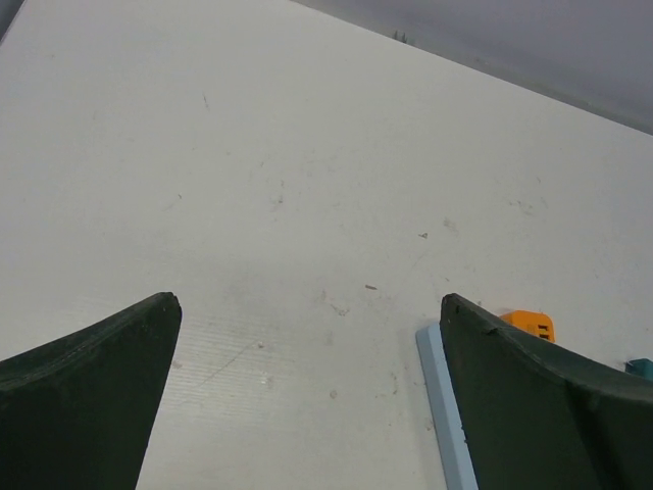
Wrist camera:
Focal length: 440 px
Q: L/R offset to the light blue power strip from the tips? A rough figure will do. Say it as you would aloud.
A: right: eleven centimetres
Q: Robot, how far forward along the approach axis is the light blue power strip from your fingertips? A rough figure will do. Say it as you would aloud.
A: thirteen centimetres
